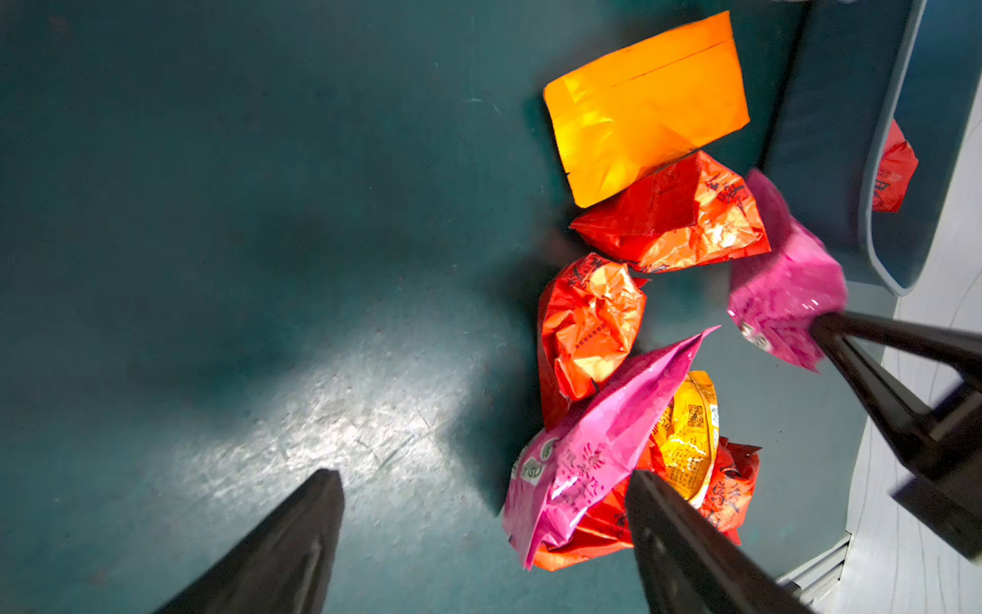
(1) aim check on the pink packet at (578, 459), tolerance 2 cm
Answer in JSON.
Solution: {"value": false}
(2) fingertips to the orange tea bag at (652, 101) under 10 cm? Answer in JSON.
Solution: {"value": false}
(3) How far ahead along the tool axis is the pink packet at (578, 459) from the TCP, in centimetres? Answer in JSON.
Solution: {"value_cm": 3.9}
